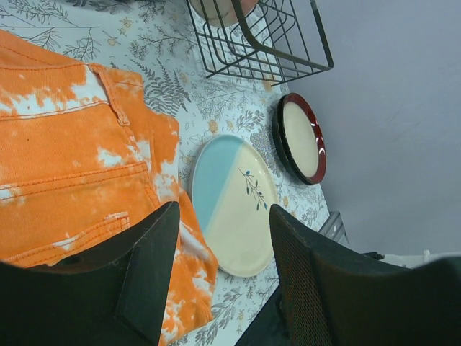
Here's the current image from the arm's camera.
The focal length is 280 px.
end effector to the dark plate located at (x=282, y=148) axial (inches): 11.9
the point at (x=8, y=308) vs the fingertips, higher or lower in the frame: lower
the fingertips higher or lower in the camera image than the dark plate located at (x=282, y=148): lower
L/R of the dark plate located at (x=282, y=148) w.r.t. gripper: right
